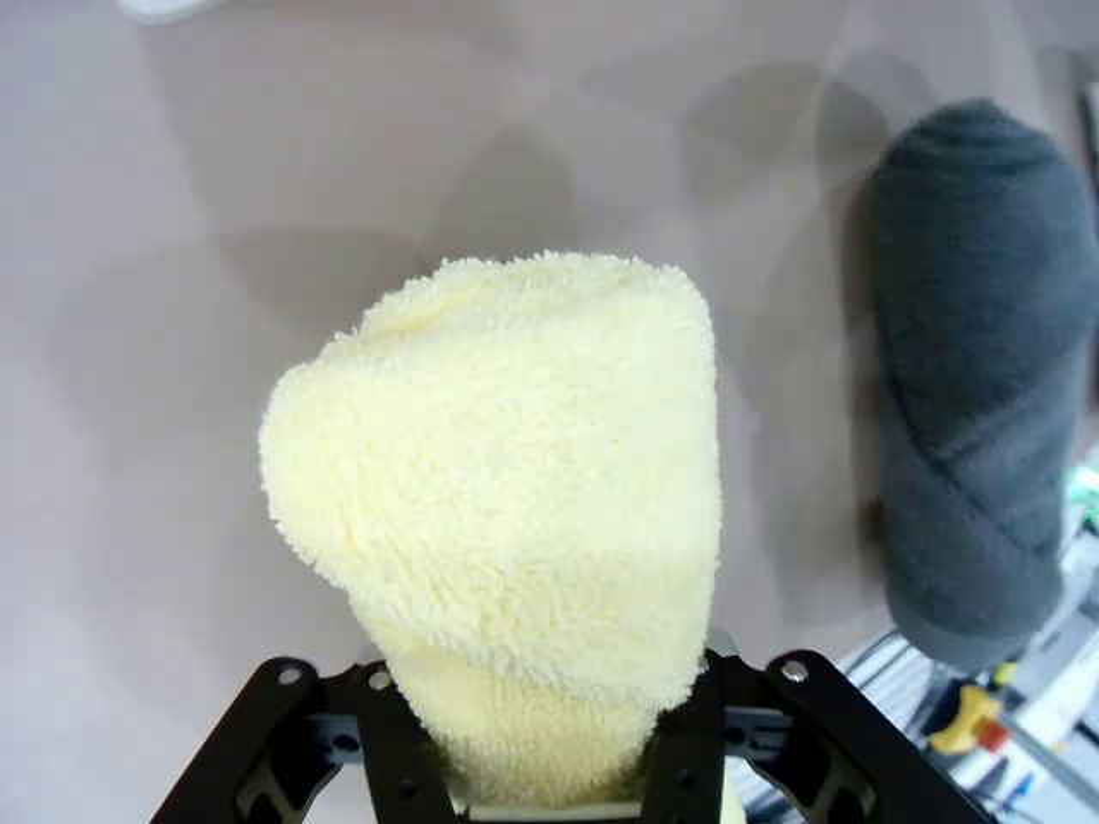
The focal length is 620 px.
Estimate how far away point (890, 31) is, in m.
0.167
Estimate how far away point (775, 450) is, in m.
0.203
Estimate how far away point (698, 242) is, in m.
0.172
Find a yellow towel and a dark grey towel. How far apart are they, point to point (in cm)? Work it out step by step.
Yellow towel: pixel (490, 462), depth ≈ 7.4 cm
Dark grey towel: pixel (983, 210), depth ≈ 12.8 cm
Gap across the image ≈ 13.5 cm
Depth gap = 12.8 - 7.4 = 5.4 cm
Straight-line distance = √(gap across the image² + depth gap²) = √(13.5² + 5.4²) = 14.5 cm
